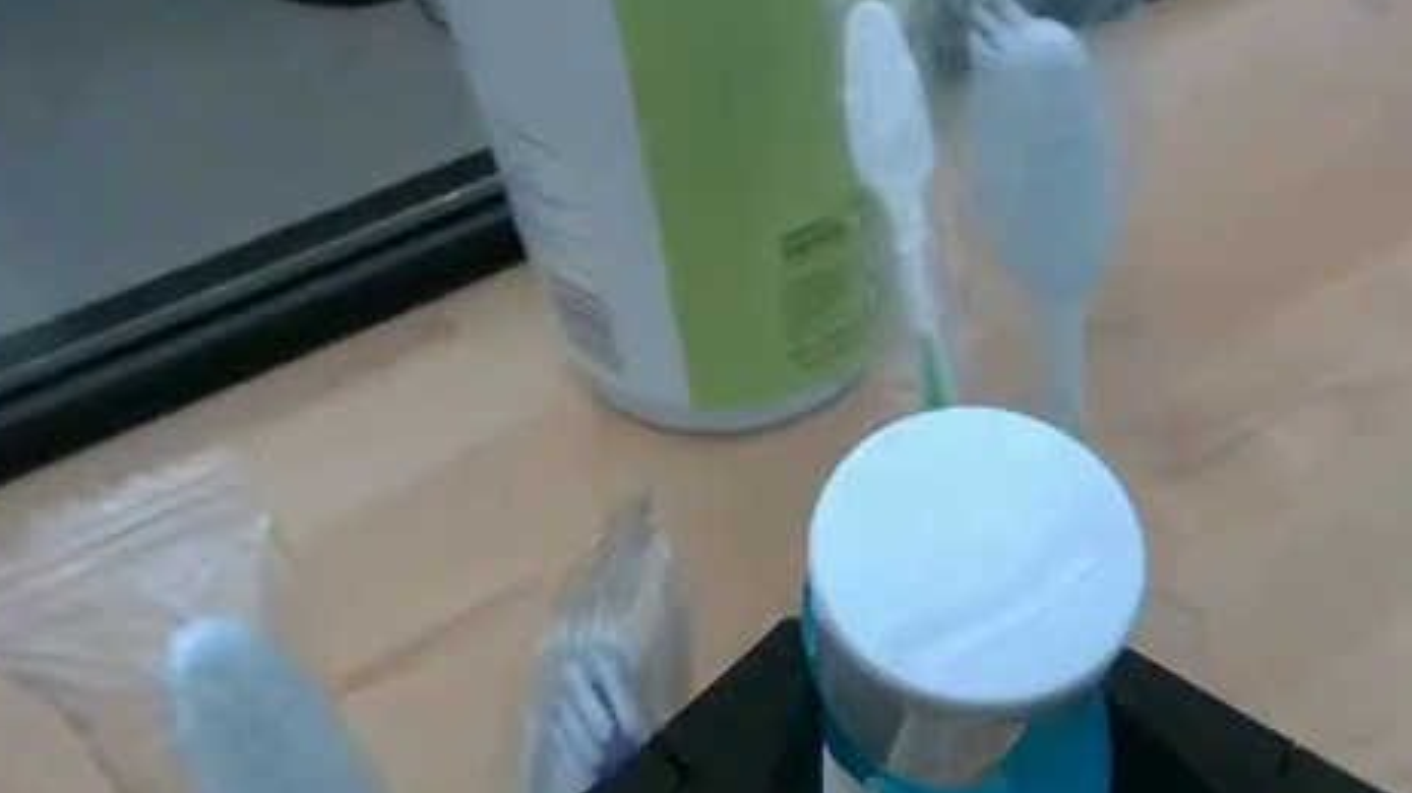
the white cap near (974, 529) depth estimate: 3 in
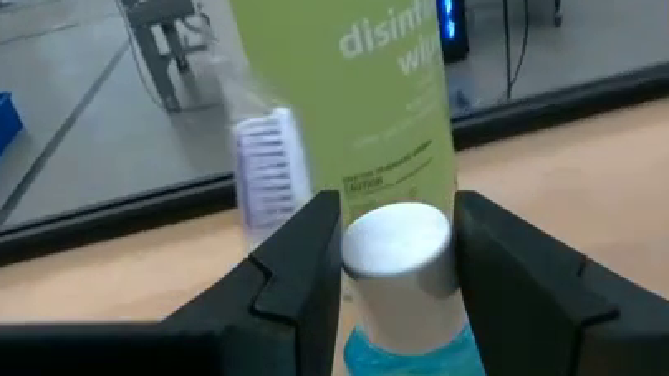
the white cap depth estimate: 4 in
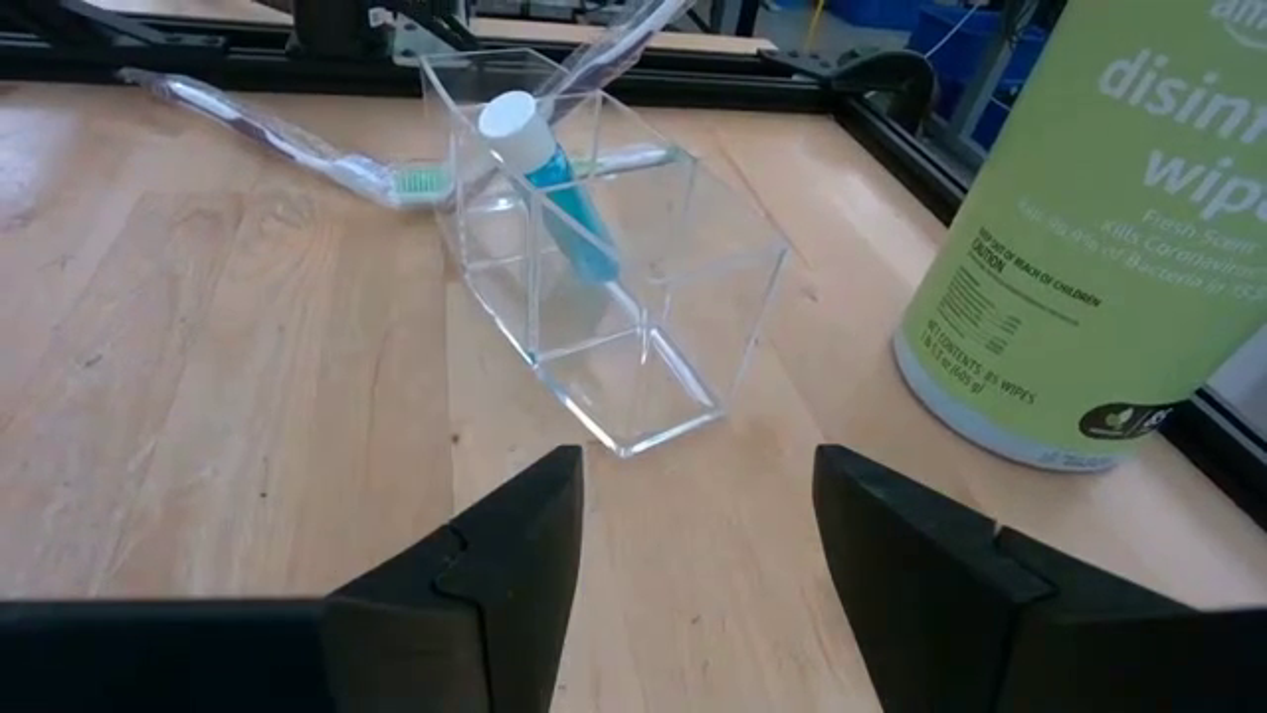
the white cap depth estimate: 9 in
